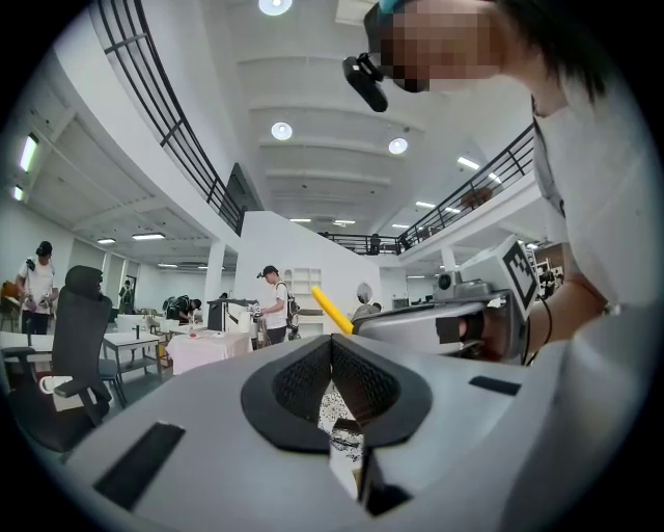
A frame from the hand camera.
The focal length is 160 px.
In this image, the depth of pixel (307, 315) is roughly 336cm.
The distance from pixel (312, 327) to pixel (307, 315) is 30cm.
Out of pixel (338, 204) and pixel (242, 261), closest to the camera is pixel (242, 261).
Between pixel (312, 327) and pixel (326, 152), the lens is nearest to pixel (312, 327).
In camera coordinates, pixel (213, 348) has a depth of 105cm.
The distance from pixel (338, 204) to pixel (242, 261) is 478cm.
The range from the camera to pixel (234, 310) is 232cm.
